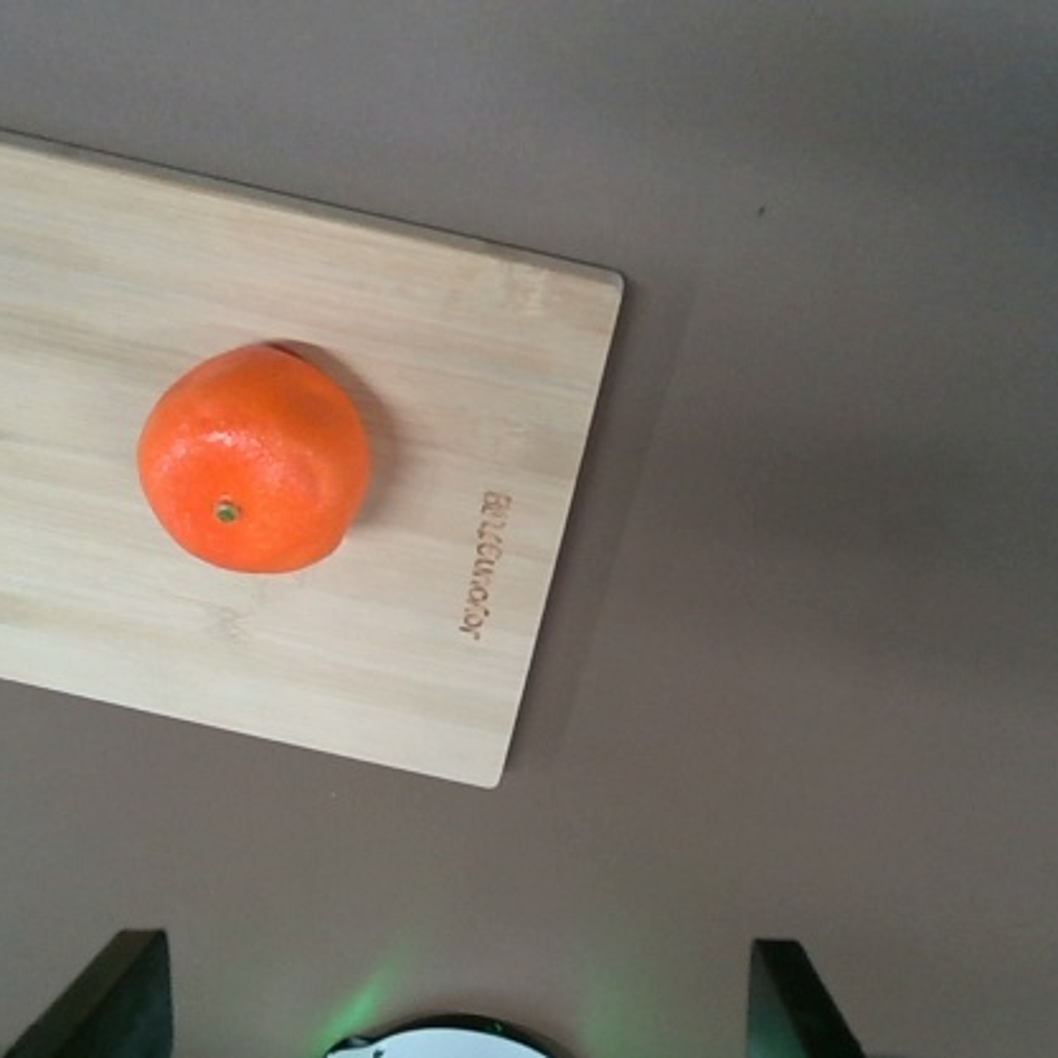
What would you say the width of the orange at 252,450 is? [cm] 7.1 cm
What's the depth to the orange at 252,450? [cm] 30.5 cm
